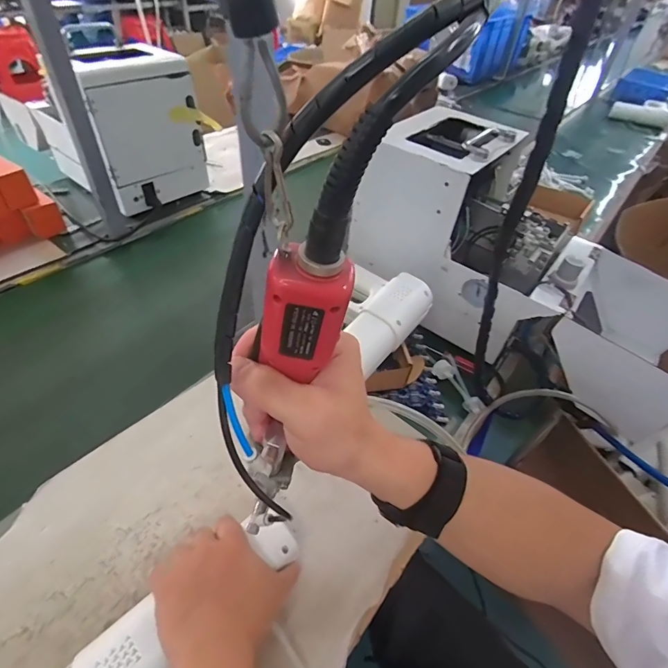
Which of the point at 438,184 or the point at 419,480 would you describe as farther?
the point at 438,184

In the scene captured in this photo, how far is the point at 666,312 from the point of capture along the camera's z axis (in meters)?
0.643

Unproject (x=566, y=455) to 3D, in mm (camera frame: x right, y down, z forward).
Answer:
(441, 231, 763)

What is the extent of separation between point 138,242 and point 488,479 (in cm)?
84.2

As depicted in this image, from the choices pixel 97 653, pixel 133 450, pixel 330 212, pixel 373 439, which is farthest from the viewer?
pixel 133 450

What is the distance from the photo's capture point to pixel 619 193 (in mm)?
1399

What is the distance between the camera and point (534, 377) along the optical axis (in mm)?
664

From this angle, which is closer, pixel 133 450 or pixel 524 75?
pixel 133 450

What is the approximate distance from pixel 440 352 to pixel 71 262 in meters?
0.707

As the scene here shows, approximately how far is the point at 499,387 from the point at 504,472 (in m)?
0.335

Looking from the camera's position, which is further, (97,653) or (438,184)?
(438,184)

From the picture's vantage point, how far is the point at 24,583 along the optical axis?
15.38 inches

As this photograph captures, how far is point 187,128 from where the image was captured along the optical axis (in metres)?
0.854

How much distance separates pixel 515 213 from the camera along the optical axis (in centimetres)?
33.5

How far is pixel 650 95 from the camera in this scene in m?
2.022

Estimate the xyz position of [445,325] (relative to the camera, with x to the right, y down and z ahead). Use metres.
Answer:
(0.181, -0.014, 0.654)

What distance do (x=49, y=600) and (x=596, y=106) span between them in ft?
8.346

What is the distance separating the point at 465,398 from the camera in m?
0.584

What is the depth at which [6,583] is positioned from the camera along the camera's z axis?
0.390 meters

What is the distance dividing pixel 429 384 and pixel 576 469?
1.309 feet

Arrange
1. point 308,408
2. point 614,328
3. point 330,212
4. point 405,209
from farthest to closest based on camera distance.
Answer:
point 614,328
point 405,209
point 308,408
point 330,212

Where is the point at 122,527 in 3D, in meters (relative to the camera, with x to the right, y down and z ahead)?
(-0.231, 0.211, 0.438)

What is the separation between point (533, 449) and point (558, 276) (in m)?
0.394
